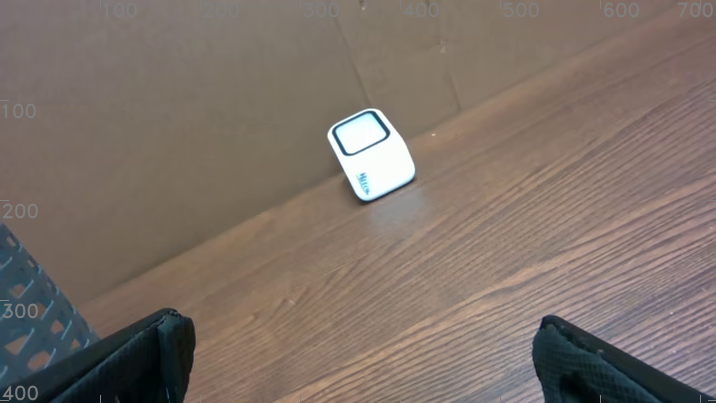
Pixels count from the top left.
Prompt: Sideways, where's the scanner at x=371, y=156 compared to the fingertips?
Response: I'd say 1.6 centimetres to the right.

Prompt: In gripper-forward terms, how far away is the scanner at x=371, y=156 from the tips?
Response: Something like 39.1 centimetres.

